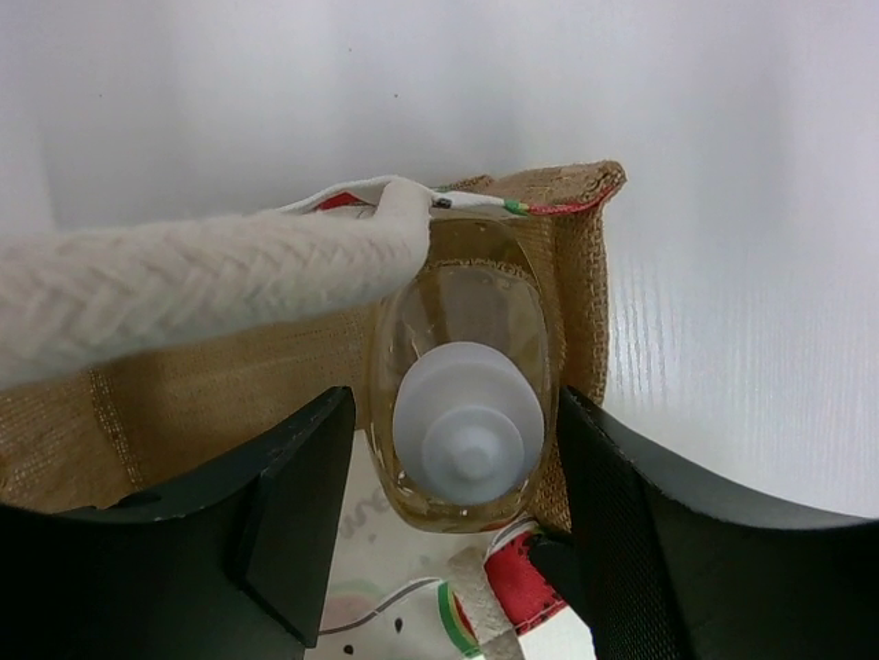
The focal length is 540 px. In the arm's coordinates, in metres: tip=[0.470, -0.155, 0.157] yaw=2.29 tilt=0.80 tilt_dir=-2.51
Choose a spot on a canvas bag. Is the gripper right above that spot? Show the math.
Canvas bag: at (92, 436)
Where the gripper would land: (449, 400)
Error right in the image: about -0.138 m
Error up in the image: about -0.028 m
Image right, in the arm's axes = (cos(yaw), sin(yaw)) = (cos(2.29), sin(2.29)) = (-0.659, 0.752)
Image up, in the arm's axes = (-sin(yaw), cos(yaw)) = (-0.752, -0.659)
Move = error right * image right + error up * image up = -0.138 * (-0.659, 0.752) + (-0.028) * (-0.752, -0.659) = (0.112, -0.085) m
Goal = tip + move = (0.470, -0.155) + (0.112, -0.085) = (0.582, -0.240) m
Distance to move = sqrt(0.112^2 + (-0.085)^2) = 0.141 m
Lined up (within 0.02 m)? 0.141 >= 0.02, so no
